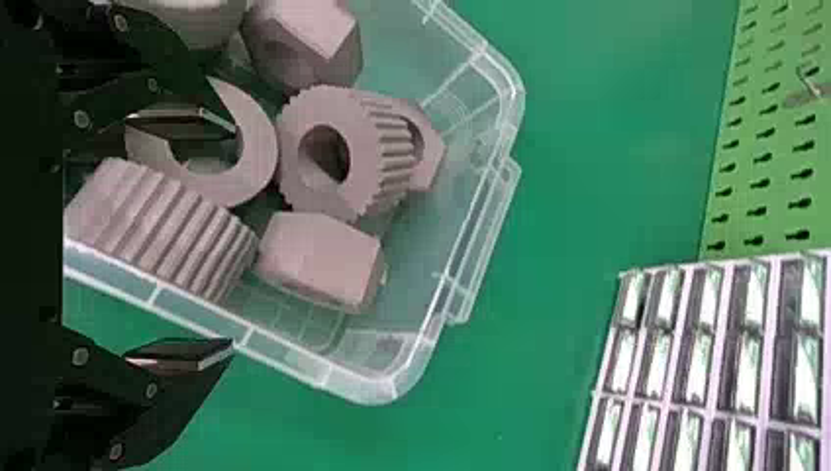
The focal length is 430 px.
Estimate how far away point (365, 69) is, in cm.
39.3
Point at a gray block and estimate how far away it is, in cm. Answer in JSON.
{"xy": [300, 34], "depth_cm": 31.1}
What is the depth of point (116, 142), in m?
0.278
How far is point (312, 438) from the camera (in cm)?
35.5
